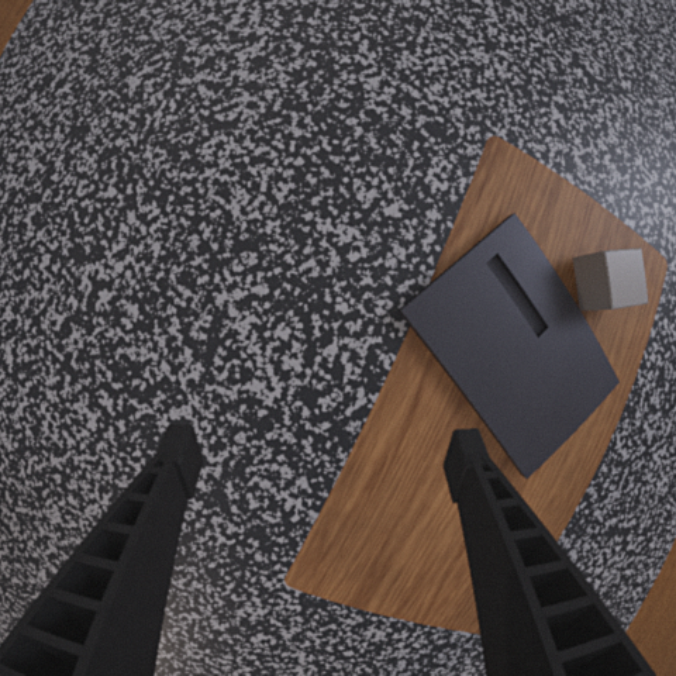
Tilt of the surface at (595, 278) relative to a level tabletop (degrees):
90
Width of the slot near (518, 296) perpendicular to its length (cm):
1.3
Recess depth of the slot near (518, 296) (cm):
0.7
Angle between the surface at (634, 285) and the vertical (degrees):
90
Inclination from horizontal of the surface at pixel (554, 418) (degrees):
0
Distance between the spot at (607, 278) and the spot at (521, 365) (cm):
9.6
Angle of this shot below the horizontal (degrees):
86
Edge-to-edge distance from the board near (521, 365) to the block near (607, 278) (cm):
0.5
